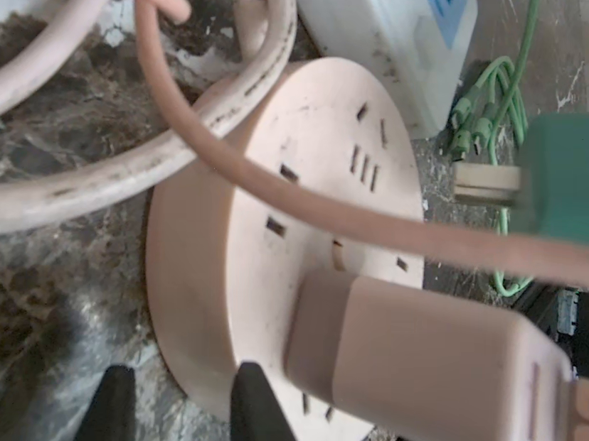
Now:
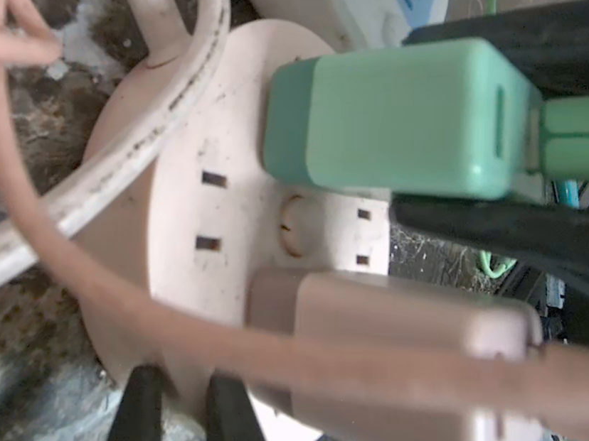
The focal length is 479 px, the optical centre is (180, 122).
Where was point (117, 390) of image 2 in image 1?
[149, 346]
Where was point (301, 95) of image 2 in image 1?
moved
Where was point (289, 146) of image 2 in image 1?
moved
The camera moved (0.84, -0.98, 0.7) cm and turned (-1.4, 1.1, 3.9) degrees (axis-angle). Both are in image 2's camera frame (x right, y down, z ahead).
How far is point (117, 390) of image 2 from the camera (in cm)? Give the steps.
In image 1: (149, 346)
Lens distortion: small, but non-square pixels can throw off triangulation
Depth by eye ≈ 11.5 cm
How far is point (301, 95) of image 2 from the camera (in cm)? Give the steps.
In image 1: it moved, so can't triangulate
Depth by eye ≈ 10.4 cm
